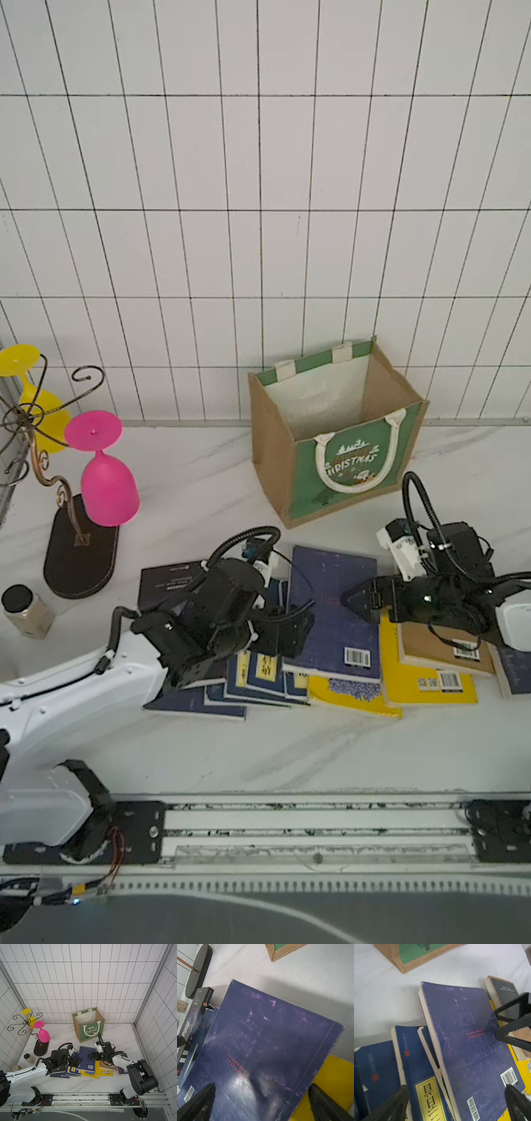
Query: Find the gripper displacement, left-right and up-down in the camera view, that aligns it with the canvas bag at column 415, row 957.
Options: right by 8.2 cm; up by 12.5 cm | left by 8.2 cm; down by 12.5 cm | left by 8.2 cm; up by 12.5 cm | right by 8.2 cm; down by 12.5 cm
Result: left by 8.2 cm; up by 12.5 cm
